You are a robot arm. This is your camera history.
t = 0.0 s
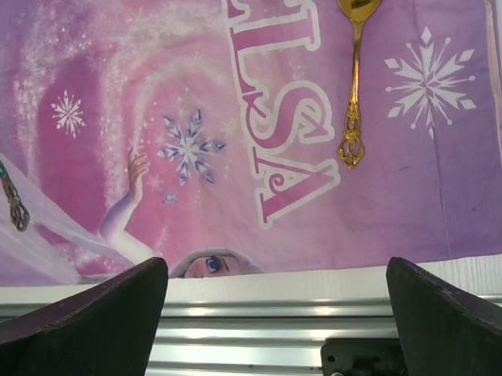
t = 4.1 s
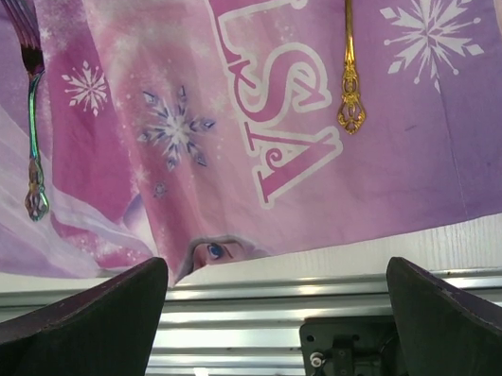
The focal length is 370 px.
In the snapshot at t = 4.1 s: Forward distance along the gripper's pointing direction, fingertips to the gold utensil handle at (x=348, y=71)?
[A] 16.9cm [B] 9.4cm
[A]
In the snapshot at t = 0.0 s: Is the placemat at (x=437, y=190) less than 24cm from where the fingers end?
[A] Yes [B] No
[A]
